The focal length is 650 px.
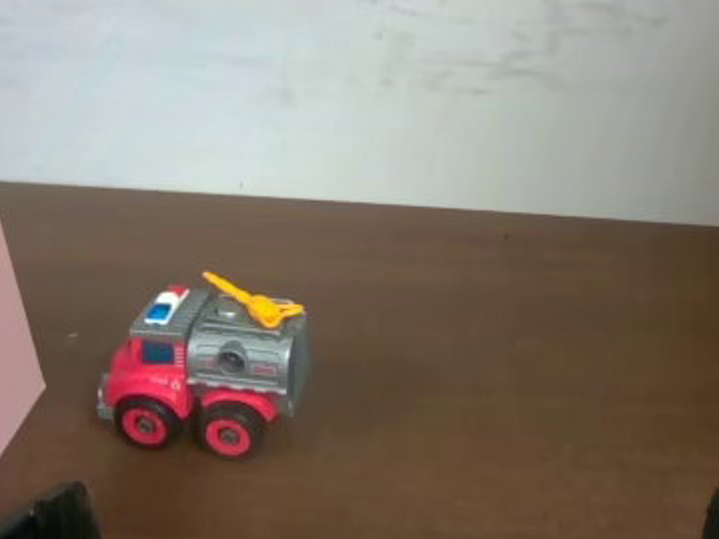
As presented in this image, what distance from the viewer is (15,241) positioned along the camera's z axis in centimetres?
53.1

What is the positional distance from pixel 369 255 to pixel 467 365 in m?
0.160

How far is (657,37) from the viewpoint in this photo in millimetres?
550

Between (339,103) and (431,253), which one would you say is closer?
(431,253)

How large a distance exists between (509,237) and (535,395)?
0.743 feet

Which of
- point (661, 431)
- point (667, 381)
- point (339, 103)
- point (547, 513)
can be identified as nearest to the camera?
point (547, 513)

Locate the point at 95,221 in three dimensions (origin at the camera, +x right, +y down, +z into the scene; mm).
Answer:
(-223, -41, 570)

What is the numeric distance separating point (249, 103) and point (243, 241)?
0.136 m

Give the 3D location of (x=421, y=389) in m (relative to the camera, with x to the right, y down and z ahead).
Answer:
(0.038, 0.072, 0.386)

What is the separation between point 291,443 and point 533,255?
0.978ft

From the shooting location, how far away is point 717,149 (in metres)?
0.593

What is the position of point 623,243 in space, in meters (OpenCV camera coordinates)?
(0.244, -0.024, 0.580)

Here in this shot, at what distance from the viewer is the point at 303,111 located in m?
0.599

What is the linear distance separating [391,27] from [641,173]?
27.4 cm

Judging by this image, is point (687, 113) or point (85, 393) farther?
point (687, 113)

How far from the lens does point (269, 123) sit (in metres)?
0.606

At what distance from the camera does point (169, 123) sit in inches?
24.07

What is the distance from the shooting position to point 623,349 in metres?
0.431

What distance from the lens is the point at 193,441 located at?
0.341m

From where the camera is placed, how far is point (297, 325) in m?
0.320

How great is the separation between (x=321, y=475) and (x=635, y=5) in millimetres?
468

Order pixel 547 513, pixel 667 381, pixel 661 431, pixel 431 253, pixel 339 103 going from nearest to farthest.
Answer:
pixel 547 513, pixel 661 431, pixel 667 381, pixel 431 253, pixel 339 103
